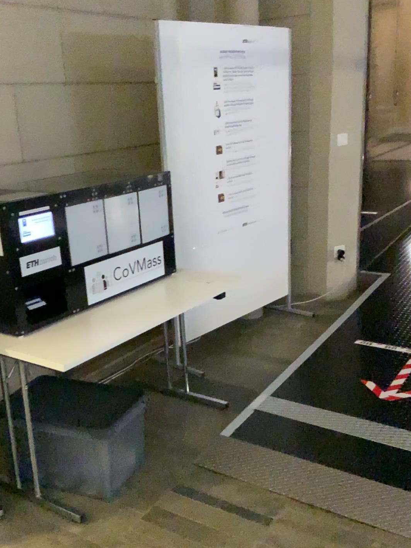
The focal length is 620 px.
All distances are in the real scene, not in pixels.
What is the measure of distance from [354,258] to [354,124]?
102cm

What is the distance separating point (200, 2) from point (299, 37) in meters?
0.75

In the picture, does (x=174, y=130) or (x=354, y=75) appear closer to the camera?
(x=174, y=130)

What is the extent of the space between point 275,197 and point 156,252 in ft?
4.98

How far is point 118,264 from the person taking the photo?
2774mm

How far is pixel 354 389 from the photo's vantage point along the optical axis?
3243 mm

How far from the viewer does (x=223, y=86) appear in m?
3.69

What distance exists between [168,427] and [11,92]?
189 cm

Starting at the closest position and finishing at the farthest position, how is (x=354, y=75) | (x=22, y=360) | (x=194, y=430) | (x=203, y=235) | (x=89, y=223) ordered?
1. (x=22, y=360)
2. (x=89, y=223)
3. (x=194, y=430)
4. (x=203, y=235)
5. (x=354, y=75)

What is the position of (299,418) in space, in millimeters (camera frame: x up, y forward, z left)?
(-705, 3016, -457)

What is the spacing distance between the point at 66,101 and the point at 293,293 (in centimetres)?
221

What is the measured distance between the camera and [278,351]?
3.88 m

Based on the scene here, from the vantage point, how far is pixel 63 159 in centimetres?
358

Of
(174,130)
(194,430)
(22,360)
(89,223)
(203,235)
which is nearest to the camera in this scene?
(22,360)

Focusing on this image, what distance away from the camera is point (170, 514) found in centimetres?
238

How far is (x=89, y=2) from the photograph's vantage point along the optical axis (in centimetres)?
360

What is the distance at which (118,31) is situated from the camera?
3856 millimetres

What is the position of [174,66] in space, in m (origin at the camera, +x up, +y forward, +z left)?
(1.12, 3.39, 0.17)

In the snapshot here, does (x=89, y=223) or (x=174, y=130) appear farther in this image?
(x=174, y=130)

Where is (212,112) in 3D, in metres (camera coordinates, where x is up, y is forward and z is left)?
(0.94, 3.65, -0.04)

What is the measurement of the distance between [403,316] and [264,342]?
89 cm

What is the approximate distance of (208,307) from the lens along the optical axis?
12.8ft
